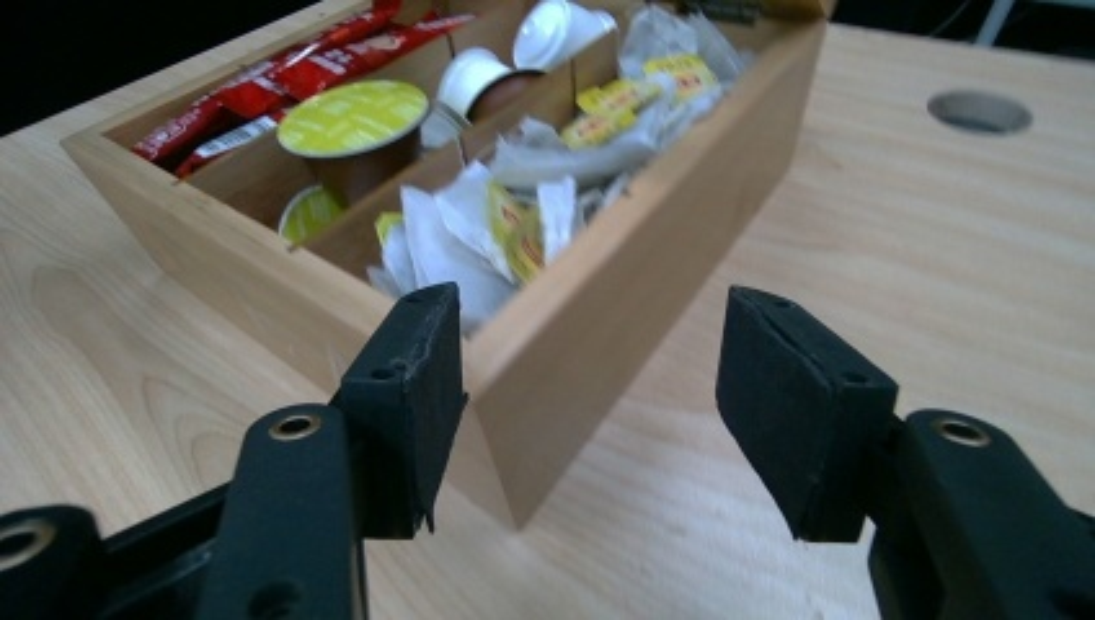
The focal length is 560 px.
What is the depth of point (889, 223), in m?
0.255
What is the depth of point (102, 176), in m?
0.220
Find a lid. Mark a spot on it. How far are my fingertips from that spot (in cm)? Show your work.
Where the fingertips would meet: at (590, 342), depth ≈ 11.2 cm
Lid: at (368, 112), depth ≈ 19.6 cm
Ahead = object depth − fingertip depth = 19.6 − 11.2 = 8.4 cm
Right of the fingertips ≈ -7.1 cm
Down from the fingertips ≈ -7.5 cm
Straight-line distance = √(ahead² + right² + down²) = √(8.4² + (-7.1)² + (-7.5)²) = 13.3 cm
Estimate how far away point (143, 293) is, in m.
0.269
